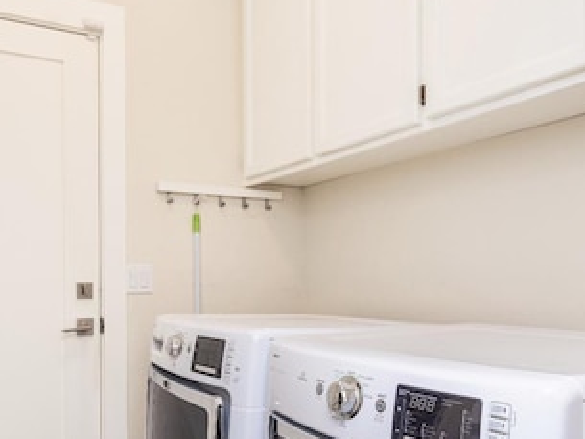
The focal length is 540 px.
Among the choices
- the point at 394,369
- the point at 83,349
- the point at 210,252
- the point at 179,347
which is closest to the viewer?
the point at 394,369

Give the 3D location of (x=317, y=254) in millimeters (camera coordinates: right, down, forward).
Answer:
(99, 167, 2563)

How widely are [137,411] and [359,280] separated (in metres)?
1.06

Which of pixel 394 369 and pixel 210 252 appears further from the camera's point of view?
pixel 210 252

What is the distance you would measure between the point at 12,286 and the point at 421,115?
1.50 meters

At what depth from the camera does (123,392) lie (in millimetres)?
2026

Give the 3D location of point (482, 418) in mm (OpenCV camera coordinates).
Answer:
(249, 272, 768)

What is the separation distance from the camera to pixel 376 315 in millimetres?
2219

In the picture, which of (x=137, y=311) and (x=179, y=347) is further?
(x=137, y=311)

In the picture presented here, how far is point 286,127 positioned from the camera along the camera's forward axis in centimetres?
220

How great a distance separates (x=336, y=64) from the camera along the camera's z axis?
6.43 ft

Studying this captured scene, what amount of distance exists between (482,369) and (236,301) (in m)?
1.67

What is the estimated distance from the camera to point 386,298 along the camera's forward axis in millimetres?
2192

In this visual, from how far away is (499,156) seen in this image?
6.08 feet

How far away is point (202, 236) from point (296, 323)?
810 mm

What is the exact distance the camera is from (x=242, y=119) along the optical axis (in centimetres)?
248

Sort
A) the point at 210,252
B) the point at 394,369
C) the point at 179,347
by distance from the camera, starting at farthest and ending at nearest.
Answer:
the point at 210,252 → the point at 179,347 → the point at 394,369

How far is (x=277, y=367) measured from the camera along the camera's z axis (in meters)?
1.19

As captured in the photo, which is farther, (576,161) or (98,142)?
(98,142)

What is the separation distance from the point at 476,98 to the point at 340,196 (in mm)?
979

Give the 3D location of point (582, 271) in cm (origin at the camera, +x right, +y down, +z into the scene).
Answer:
(76, 15, 162)

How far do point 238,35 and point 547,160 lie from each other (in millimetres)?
1425

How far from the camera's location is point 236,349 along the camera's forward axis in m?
1.31
